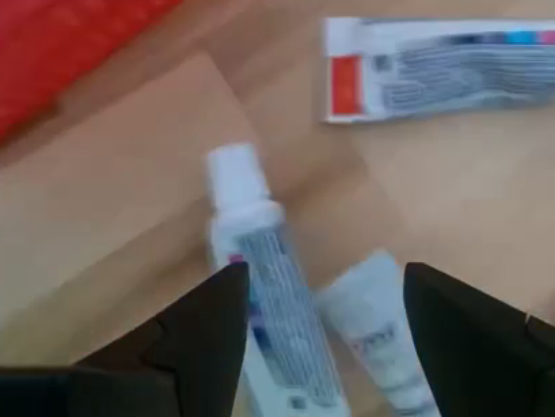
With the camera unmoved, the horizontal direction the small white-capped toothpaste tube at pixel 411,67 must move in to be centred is left.
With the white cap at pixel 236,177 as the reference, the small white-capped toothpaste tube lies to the right in the picture.
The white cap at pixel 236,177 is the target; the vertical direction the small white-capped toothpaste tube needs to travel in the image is down.
